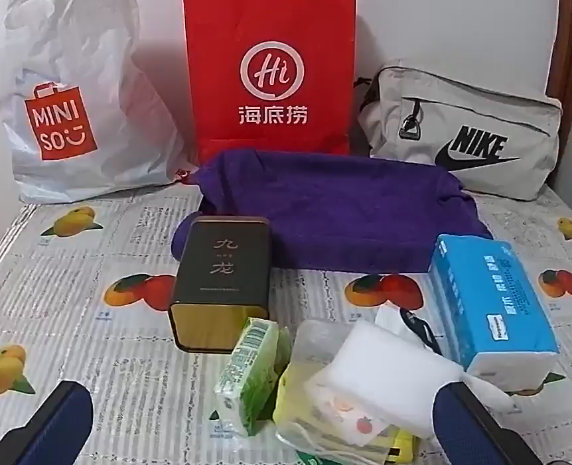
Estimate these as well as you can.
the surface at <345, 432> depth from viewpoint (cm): 25.2
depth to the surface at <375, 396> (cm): 23.4
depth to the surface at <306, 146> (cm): 59.3
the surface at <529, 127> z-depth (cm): 56.3
